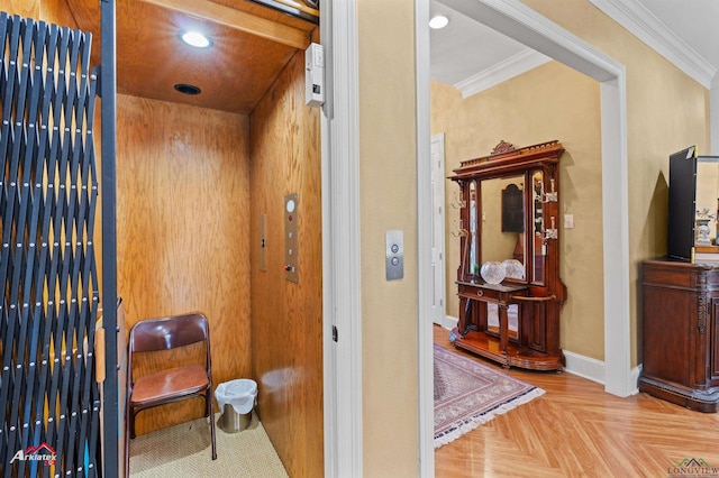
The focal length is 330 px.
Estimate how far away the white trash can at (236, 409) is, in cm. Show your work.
Opposite edges: (236, 379), (236, 433)
Physical size ≈ 34.5 cm
Apparent size = 433 − 379 = 54 px
Depth = focal length × physical size / apparent size = 330 × 34.5 / 54 = 210.8 cm
